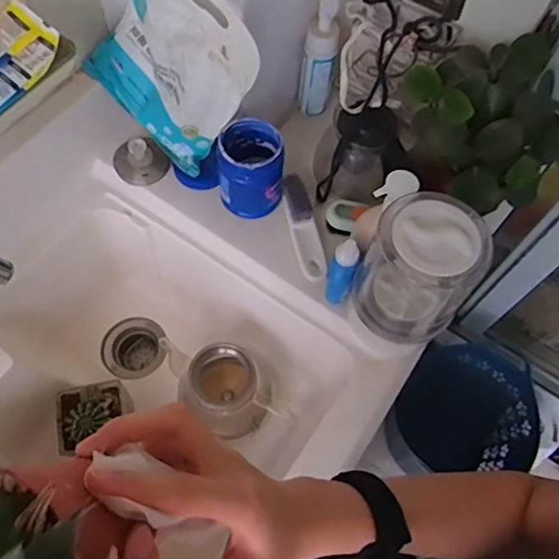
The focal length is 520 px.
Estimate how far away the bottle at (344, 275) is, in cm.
66.9
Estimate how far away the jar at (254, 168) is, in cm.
72.6
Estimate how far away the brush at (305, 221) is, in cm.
74.8
